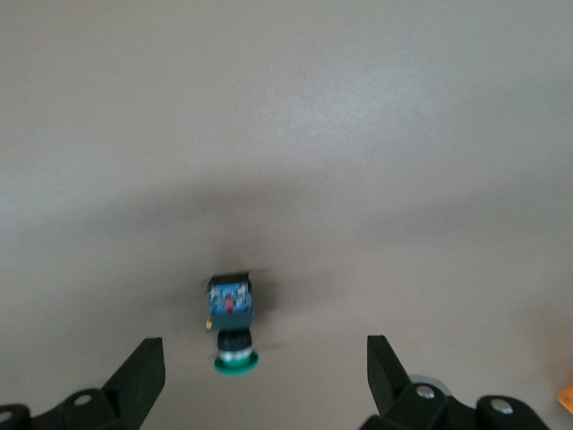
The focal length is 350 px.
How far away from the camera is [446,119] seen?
0.930 ft

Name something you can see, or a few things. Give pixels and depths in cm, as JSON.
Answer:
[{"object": "button", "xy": [232, 318], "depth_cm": 28.3}]

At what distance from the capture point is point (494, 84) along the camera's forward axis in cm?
27.9

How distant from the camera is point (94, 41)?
0.888ft

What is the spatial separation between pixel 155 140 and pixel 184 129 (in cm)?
2.6

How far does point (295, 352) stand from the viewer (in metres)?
0.319

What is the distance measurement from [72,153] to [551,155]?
401 mm

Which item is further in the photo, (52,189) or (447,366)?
(447,366)

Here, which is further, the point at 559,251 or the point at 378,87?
the point at 559,251

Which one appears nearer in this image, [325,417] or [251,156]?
[251,156]

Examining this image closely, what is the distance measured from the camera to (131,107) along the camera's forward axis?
0.917 feet

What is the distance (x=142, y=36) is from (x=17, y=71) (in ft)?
0.344

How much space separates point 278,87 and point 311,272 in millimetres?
158

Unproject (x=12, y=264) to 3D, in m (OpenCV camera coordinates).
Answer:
(-0.242, 0.042, 0.301)

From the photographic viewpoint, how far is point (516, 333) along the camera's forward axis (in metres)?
0.317

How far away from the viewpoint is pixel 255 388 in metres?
0.324

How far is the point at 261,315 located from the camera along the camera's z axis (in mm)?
312

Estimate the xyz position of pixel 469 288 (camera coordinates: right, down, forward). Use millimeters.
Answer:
(162, 65, 309)
